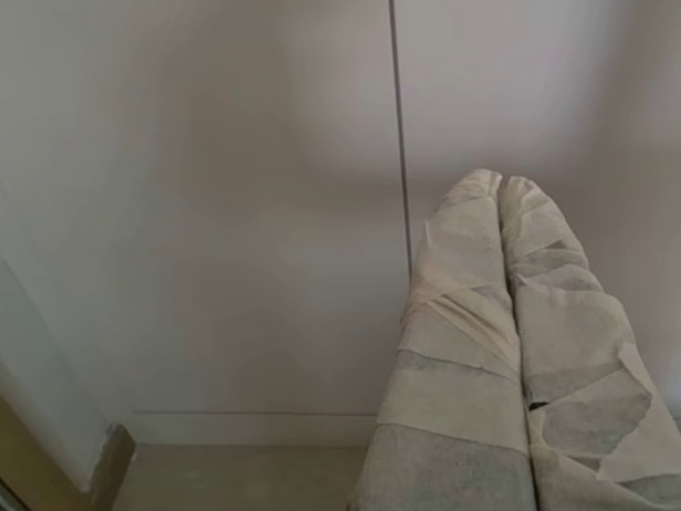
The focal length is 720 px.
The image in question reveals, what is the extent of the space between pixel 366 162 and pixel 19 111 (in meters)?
0.325

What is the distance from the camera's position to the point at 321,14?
2.010 ft

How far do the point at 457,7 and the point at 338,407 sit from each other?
64.0 cm

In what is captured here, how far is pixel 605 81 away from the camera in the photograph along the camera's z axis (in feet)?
2.070

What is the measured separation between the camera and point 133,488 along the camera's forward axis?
1.087m

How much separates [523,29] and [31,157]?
0.490 m

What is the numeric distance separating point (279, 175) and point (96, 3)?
22.6 cm

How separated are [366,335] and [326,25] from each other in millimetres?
432

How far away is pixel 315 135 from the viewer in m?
0.704

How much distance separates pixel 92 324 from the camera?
3.071 feet

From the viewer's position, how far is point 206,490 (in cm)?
109.1

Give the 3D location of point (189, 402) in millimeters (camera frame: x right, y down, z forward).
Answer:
(-210, 208, 1064)

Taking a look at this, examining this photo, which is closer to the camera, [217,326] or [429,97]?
[429,97]

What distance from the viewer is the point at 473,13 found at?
59.8 centimetres

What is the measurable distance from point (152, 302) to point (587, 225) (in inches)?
20.52

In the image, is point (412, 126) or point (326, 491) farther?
point (326, 491)

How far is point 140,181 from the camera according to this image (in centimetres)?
76.2

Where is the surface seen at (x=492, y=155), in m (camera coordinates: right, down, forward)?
(0.151, -0.099, 0.698)

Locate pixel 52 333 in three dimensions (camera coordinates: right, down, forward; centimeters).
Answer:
(-35.2, 9.6, 94.4)

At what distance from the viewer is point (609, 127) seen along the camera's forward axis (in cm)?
66.6

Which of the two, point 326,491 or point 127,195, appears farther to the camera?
point 326,491
